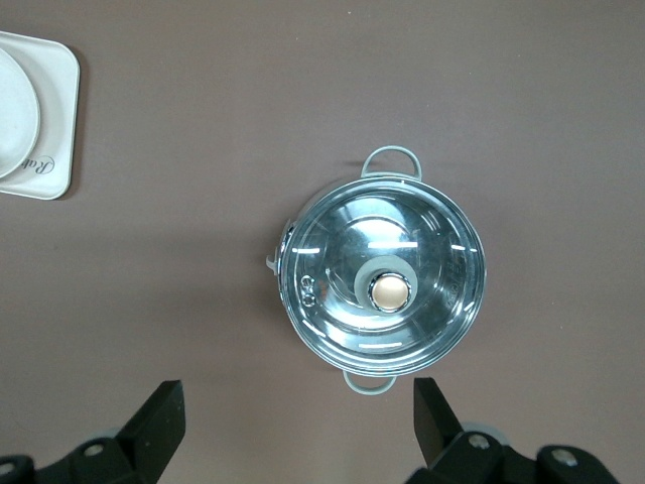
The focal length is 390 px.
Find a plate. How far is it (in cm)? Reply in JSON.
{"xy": [18, 100], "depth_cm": 55.3}
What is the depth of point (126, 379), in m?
0.62
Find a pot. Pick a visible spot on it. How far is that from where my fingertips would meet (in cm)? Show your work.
Where the fingertips would meet: at (299, 385), depth ≈ 16.4 cm
Pot: at (379, 266), depth ≈ 41.7 cm
Forward = object depth - fingertip depth = 41.7 - 16.4 = 25.3 cm
Right of the fingertips ≈ 6.9 cm
Down from the fingertips ≈ -3.5 cm
Total distance = sqrt(forward^2 + right^2 + down^2) = sqrt(25.3^2 + 6.9^2 + (-3.5)^2) = 26.5 cm
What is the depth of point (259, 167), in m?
0.57
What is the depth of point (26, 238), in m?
0.59
